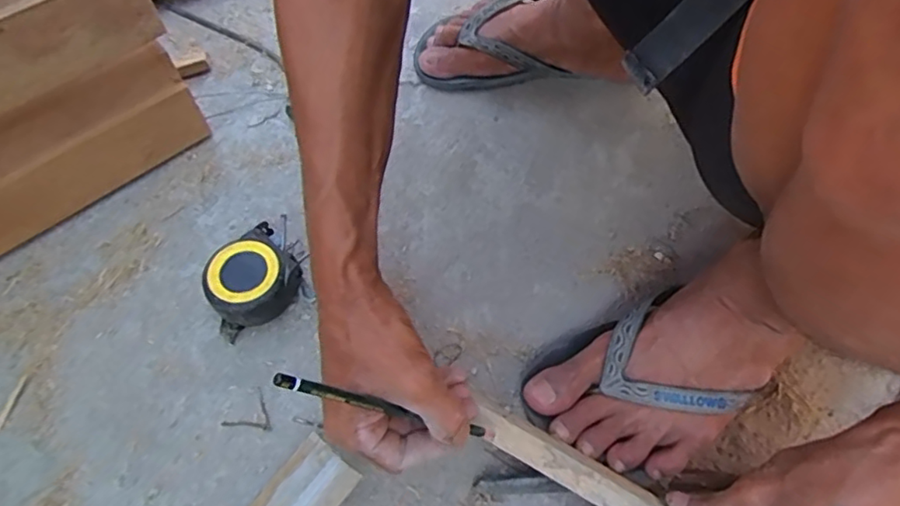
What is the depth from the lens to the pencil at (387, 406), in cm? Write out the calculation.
Opposite edges: (272, 377), (484, 431)
Actual span across the line of sight: about 13.7 cm
Apparent span = sqrt((484 - 272)^2 + (431 - 377)^2) = 219 px
Focal length: about 580 px
Depth = focal length * actual span / apparent span = 580 * 13.7 / 219 = 36.3 cm
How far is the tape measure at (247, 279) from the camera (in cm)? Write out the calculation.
Opposite edges: (205, 296), (294, 244)
Actual span across the line of sight: about 8.8 cm
Apparent span = sqrt((294 - 205)^2 + (296 - 244)^2) = 103 px
Depth = focal length * actual span / apparent span = 580 * 8.8 / 103 = 49.6 cm
